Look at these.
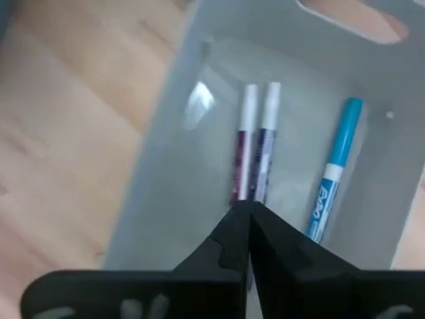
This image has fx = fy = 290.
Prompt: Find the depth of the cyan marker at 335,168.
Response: about 18.8 cm

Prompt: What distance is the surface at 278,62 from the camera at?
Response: about 19.1 cm

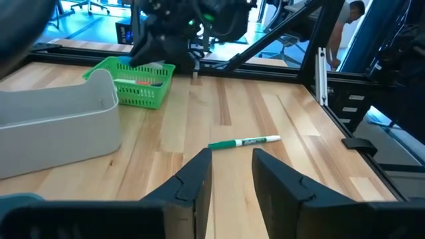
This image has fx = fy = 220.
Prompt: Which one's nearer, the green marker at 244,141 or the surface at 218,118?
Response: the green marker at 244,141

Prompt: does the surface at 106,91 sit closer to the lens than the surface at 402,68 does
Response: yep

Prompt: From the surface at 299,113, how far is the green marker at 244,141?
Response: about 19.0 cm

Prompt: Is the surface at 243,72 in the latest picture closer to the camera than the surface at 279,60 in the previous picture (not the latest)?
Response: nope

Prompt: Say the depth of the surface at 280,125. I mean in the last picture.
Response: about 44.6 cm

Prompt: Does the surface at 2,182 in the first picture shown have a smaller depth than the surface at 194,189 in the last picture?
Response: nope

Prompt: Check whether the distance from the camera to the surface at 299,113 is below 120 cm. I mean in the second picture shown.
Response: yep

